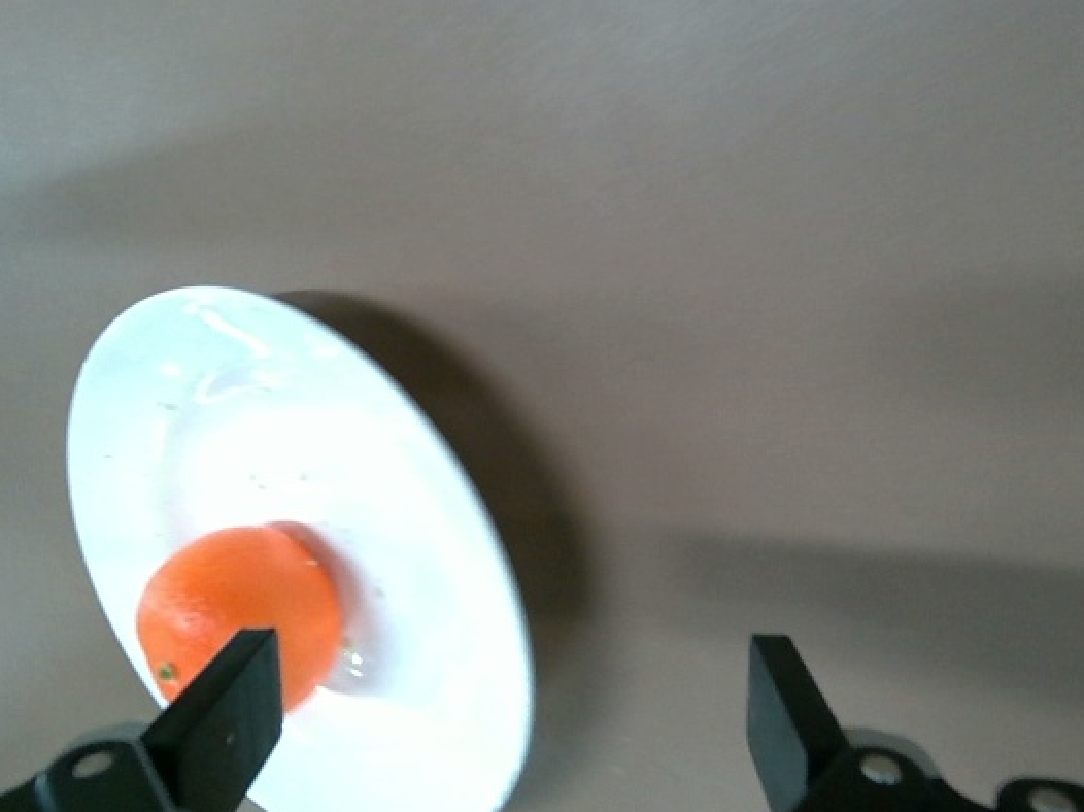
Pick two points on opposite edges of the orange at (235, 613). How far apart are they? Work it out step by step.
True size ≈ 6.6 cm
Edge pixels: (140, 604), (343, 625)
Size in the image = sqrt((343 - 140)^2 + (625 - 604)^2) = 204 px
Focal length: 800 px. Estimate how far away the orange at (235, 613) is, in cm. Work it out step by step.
Distance from the camera = focal length * true size / size in the image = 800 * 6.6 / 204 = 25.9 cm
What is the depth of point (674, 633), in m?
0.244
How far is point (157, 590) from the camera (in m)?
0.263
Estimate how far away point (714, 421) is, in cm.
22.0
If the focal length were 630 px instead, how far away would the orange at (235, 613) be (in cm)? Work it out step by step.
Distance from the camera = focal length * true size / size in the image = 630 * 6.6 / 204 = 20.4 cm
